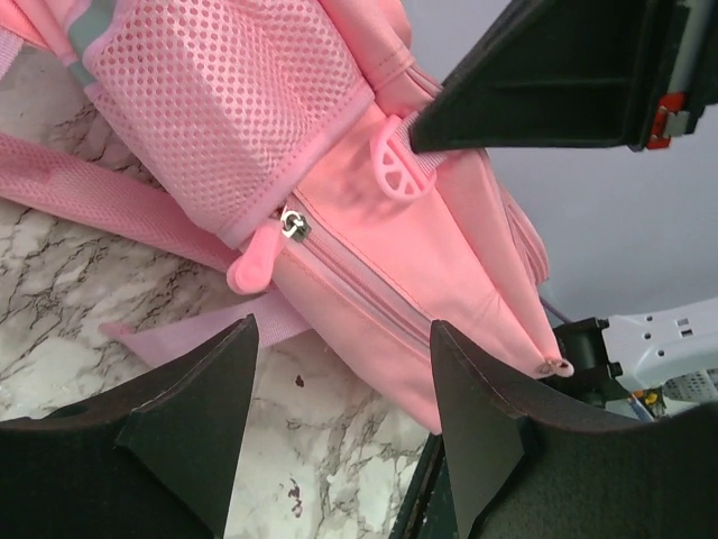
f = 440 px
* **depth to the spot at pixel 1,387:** 22.2 centimeters
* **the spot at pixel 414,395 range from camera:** 25.0 centimeters
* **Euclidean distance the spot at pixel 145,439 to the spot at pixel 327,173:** 13.9 centimeters
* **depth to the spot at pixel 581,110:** 16.8 centimeters
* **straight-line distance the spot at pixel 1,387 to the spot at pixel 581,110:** 30.0 centimeters
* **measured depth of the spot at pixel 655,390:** 96.1 centimeters
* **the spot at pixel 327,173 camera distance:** 19.0 centimeters
